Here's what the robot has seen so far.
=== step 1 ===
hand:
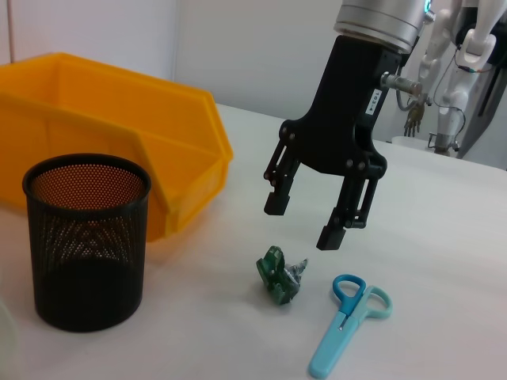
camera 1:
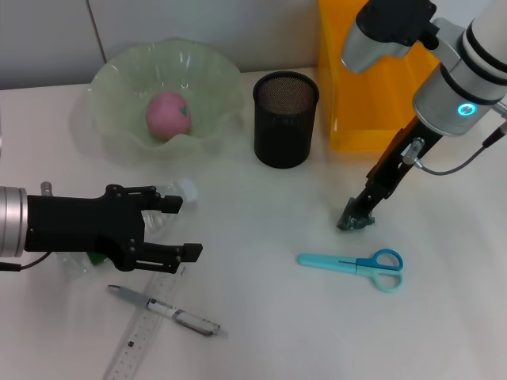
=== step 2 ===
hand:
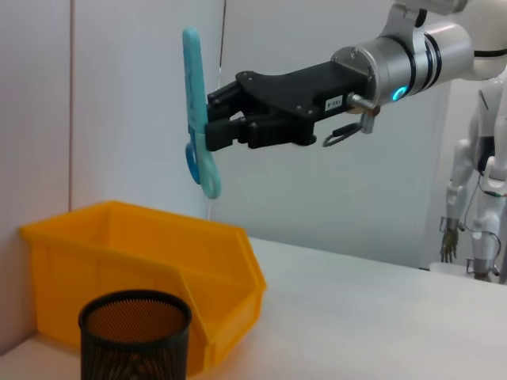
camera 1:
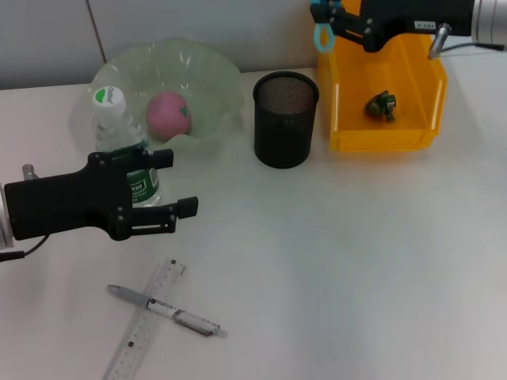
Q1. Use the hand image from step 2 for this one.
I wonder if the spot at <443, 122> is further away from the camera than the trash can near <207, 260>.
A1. yes

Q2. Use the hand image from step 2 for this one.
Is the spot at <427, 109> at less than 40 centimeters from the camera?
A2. no

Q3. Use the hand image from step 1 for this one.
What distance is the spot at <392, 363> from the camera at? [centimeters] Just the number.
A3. 36.3

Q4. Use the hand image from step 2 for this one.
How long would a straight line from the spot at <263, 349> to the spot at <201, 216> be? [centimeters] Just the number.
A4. 42.5

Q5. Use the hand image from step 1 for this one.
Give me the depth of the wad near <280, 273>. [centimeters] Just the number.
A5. 39.6

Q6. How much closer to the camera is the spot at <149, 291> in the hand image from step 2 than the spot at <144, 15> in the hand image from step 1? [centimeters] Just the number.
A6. 30.6

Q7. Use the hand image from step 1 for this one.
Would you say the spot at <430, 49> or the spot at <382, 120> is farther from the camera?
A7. spot at <430, 49>

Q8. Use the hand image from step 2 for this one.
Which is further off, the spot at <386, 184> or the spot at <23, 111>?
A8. spot at <386, 184>

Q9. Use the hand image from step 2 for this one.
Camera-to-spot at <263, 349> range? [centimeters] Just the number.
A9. 51.8

